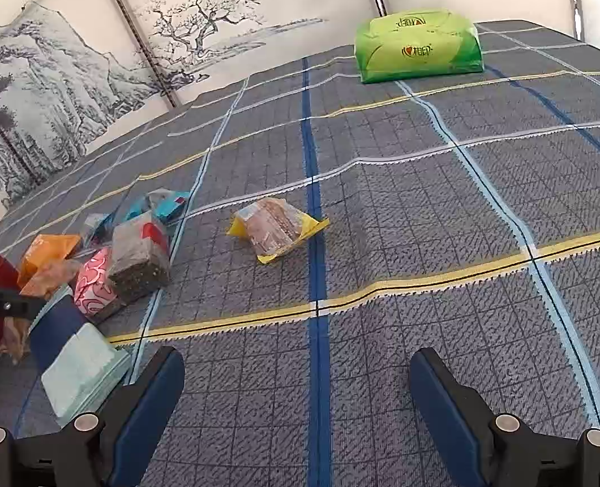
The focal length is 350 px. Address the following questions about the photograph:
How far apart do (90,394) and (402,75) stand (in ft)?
1.239

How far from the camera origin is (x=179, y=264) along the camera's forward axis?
0.219 meters

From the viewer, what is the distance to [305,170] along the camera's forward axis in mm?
249

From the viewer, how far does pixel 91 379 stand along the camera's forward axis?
0.485 ft

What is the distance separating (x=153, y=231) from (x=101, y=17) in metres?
0.688

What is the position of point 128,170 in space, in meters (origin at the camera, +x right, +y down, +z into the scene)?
(-0.228, -0.099, 0.419)

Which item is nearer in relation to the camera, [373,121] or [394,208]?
[394,208]

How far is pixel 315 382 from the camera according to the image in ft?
0.425

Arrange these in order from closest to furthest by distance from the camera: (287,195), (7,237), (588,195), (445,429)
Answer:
(445,429), (588,195), (287,195), (7,237)

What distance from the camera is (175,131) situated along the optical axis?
0.460 m

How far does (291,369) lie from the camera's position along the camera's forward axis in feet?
0.452

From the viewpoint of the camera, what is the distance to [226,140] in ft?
1.162

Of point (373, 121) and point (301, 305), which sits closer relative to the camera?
point (301, 305)

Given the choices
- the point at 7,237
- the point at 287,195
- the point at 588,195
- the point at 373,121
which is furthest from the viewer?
the point at 7,237

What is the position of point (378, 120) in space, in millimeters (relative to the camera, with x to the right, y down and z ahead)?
(65, -103, 272)

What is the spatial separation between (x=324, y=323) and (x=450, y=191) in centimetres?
10.5

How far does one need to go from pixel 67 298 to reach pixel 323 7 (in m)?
0.655

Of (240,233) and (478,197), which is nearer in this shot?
(478,197)

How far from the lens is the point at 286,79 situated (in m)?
0.467

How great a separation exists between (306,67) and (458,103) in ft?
0.974

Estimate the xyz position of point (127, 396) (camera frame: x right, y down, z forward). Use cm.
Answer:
(-4.5, 3.9, 7.6)

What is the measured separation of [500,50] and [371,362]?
0.427 m

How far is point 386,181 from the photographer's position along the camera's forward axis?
207mm
